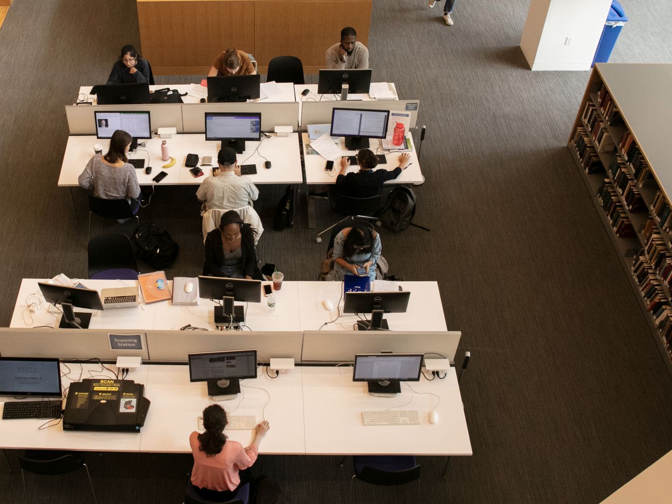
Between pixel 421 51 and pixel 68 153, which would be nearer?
pixel 68 153

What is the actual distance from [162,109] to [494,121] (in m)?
3.55

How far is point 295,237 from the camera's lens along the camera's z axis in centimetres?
611

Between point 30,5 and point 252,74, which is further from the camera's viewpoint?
point 30,5

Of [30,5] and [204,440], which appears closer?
[204,440]

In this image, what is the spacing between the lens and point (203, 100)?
21.5ft

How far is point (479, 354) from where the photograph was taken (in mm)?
5257

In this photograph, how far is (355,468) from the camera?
4084mm

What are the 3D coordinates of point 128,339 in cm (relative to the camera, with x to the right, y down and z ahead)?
(-127, 54, 427)

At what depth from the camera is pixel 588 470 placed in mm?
4588

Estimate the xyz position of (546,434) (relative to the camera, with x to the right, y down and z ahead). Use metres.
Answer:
(1.47, 1.28, 4.79)

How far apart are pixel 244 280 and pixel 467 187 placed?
3.10 metres

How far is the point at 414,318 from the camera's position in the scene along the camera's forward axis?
4659 millimetres

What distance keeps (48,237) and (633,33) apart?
24.8 ft

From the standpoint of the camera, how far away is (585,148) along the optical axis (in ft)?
22.4

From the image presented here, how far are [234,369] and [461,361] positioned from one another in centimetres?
185

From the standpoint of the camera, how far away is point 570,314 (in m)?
5.56

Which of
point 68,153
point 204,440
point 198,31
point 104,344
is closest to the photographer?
point 204,440

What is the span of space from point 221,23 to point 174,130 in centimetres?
209

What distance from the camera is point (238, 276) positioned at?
202 inches

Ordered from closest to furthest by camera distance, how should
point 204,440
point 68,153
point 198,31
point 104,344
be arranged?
point 204,440
point 104,344
point 68,153
point 198,31

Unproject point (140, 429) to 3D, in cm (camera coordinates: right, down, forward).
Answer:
(-114, 104, 406)

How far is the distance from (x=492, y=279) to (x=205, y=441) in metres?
3.07
